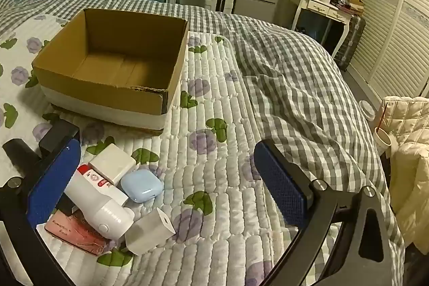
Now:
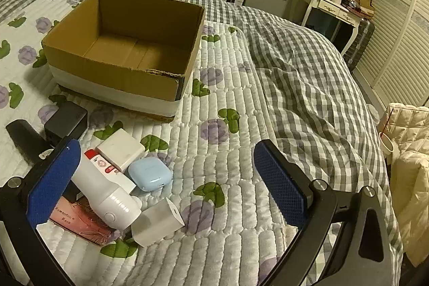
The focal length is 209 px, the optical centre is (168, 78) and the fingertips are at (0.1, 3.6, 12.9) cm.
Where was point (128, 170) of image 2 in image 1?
[120, 183]
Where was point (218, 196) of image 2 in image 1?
[206, 204]
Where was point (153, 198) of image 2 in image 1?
[146, 209]
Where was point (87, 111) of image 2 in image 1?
[79, 128]
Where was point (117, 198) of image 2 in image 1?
[109, 209]
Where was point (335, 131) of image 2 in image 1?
[323, 133]
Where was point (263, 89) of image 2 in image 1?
[250, 96]
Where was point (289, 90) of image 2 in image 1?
[276, 96]
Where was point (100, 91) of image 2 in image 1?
[90, 108]
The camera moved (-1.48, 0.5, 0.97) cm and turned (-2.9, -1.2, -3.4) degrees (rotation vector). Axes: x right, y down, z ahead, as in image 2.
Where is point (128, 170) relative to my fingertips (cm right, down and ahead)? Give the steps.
In image 1: (120, 183)
Lens distortion: too large to triangulate
Depth by eye ≈ 24.9 cm
Right of the camera ≈ -5.2 cm
Down from the camera ≈ 12.0 cm
From the fingertips = (right, down, depth) − fingertips = (-5.2, 12.0, 24.9) − (0.1, 3.6, 12.9) = (-5.3, 8.4, 12.0) cm
Between the fingers? no
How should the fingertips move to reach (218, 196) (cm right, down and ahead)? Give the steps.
In image 1: (206, 204)
Lens distortion: too large to triangulate
Depth by eye ≈ 19.1 cm
Right of the camera ≈ 5.2 cm
Down from the camera ≈ 12.5 cm
From the fingertips = (right, down, depth) − fingertips = (5.2, 12.5, 19.1) − (0.1, 3.6, 12.9) = (5.1, 8.9, 6.2) cm
Between the fingers? no
